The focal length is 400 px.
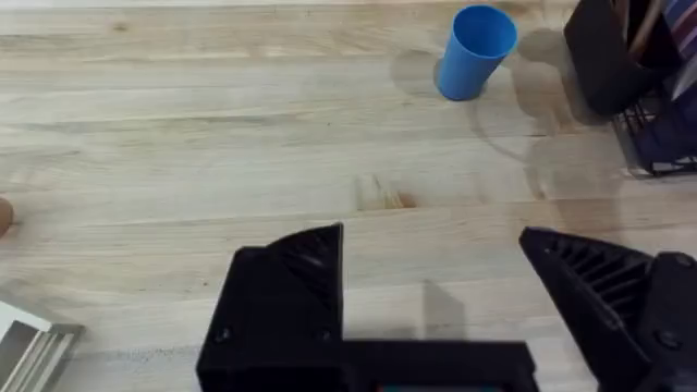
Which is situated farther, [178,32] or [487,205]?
[178,32]

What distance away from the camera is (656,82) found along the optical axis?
0.437 m

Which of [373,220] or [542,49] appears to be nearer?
[373,220]

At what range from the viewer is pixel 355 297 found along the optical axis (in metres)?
0.448

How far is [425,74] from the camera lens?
552 mm

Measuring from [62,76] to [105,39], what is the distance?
7.5 centimetres

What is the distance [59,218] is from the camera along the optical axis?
46.1 centimetres

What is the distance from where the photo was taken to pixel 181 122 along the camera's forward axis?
508 millimetres

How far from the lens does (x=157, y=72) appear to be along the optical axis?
1.742 ft

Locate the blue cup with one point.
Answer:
[476,49]

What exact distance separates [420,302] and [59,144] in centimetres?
47.9

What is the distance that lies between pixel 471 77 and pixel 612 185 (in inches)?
9.19

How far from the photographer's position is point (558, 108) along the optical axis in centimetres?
54.6

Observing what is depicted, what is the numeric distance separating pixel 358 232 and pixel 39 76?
18.31 inches

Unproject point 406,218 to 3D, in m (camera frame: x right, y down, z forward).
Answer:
(0.075, 0.022, 0.482)

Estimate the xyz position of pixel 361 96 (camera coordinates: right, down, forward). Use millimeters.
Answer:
(21, -140, 535)

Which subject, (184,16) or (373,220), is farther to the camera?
(184,16)

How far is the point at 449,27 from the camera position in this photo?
1.911 feet
